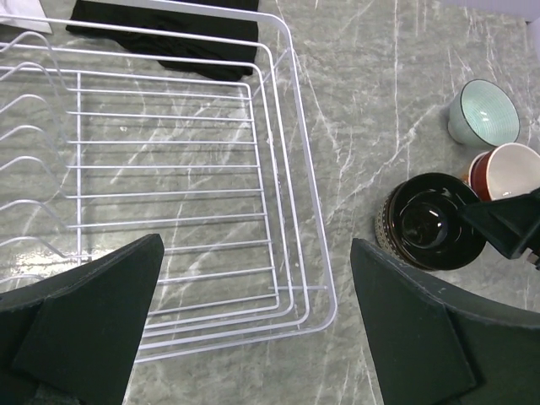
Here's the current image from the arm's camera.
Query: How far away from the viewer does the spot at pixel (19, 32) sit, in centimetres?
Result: Somewhere near 36.6 centimetres.
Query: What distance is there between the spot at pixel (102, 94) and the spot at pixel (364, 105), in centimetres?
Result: roughly 35.5 centimetres
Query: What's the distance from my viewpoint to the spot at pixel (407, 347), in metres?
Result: The camera is 0.089 metres from the spot at pixel (407, 347).
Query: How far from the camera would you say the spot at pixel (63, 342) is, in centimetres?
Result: 8.0 centimetres.
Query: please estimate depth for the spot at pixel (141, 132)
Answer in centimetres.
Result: The spot at pixel (141, 132) sits about 38.1 centimetres away.
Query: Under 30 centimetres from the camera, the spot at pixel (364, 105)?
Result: no
